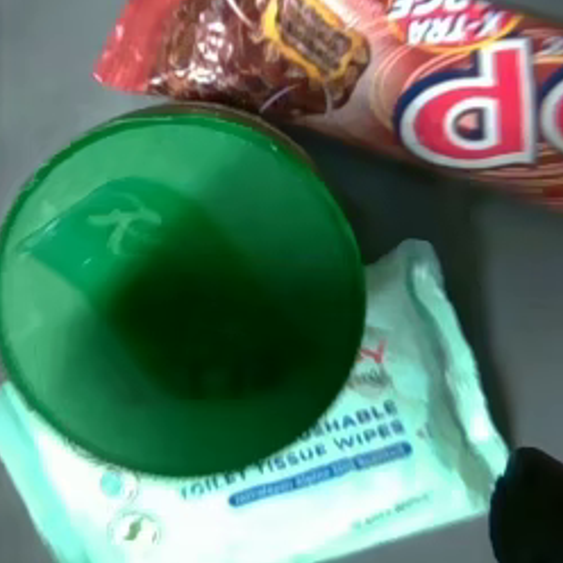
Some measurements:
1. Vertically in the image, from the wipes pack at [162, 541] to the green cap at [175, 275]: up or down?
Up.
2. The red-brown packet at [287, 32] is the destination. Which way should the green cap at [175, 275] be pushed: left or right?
Right.
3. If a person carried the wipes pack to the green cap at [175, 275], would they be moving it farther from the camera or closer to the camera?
Closer.
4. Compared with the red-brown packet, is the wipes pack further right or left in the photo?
Left.
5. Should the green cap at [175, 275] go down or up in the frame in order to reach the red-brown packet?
Up.
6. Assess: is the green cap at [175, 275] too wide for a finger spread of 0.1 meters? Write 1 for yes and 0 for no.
0
